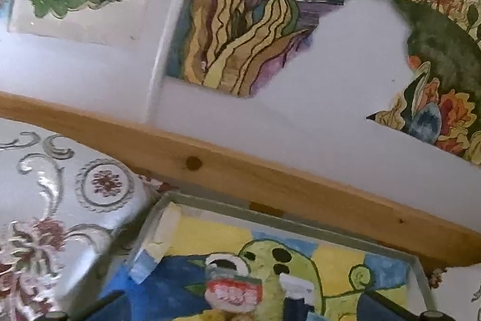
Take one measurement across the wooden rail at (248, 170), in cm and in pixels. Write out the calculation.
True span ≈ 5.7 cm
Edges: (239, 198), (253, 156)
Span in pixels = √((253 - 239)² + (198 - 156)²) = 44 px
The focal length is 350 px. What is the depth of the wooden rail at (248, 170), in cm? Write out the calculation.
Distance from the camera = focal length × true span / span in pixels = 350 × 5.7 / 44 = 45.3 cm
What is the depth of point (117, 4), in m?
0.432
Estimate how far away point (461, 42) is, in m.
0.401
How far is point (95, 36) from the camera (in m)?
0.454
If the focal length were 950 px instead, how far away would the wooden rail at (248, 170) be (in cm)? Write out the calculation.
Distance from the camera = focal length × true span / span in pixels = 950 × 5.7 / 44 = 123.1 cm
